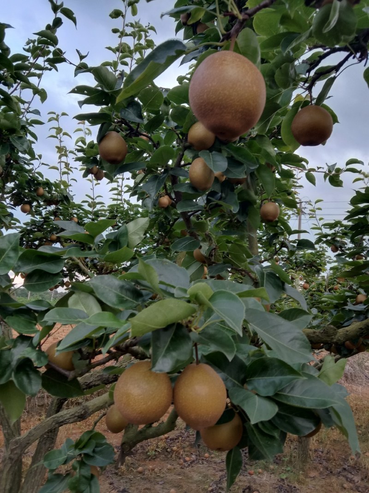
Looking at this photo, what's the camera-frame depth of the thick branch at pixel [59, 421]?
Roughly 1.155 m.
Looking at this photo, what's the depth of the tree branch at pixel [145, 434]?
Roughly 1.265 m.
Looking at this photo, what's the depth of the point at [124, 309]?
Roughly 0.681 m.
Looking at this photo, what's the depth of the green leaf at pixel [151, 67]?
Roughly 0.632 m.
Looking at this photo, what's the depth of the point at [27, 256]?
Roughly 0.778 m.
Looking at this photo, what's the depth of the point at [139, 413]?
Roughly 0.617 m.
